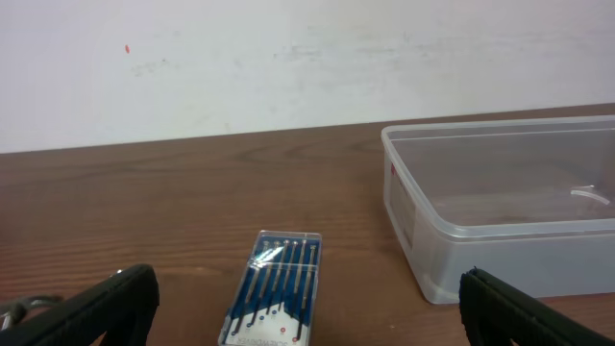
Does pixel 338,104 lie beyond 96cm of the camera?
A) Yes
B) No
B
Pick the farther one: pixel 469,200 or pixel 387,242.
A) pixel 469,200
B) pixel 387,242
A
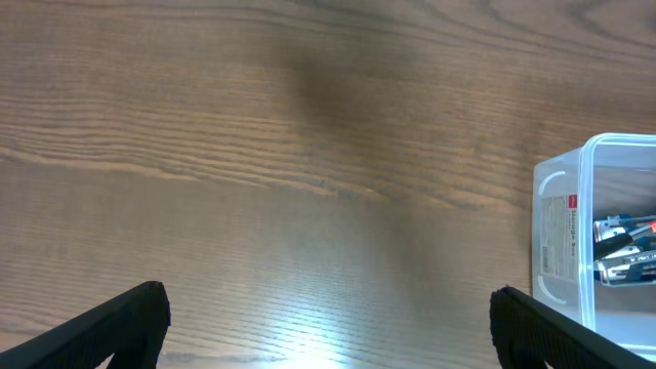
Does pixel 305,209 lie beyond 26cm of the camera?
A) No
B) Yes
B
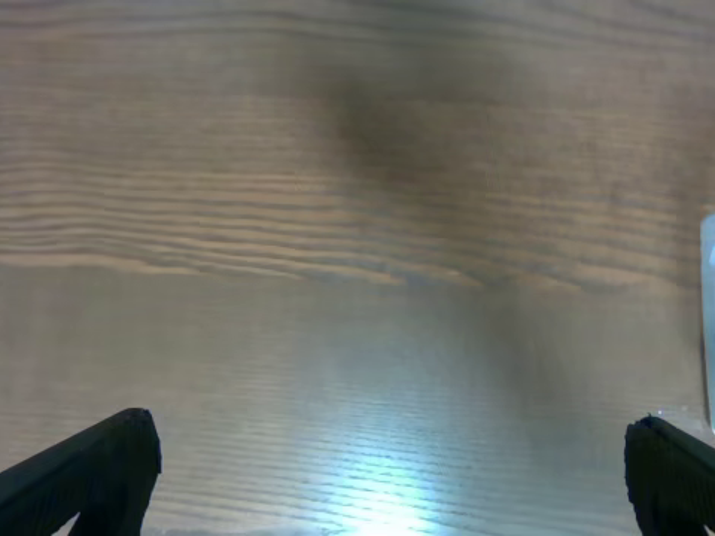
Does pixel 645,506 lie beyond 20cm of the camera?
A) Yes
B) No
B
